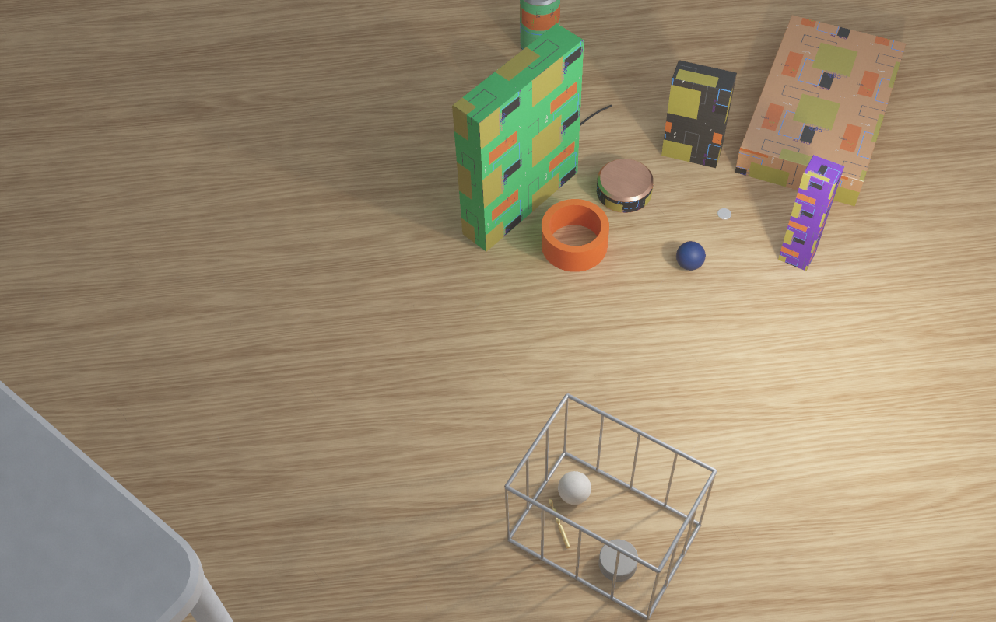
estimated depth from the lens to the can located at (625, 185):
1.8 metres
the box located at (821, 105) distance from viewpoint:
1.8 metres
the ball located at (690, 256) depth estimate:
1.7 metres
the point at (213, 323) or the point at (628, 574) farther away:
The point at (213, 323)
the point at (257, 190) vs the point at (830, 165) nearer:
The point at (830, 165)
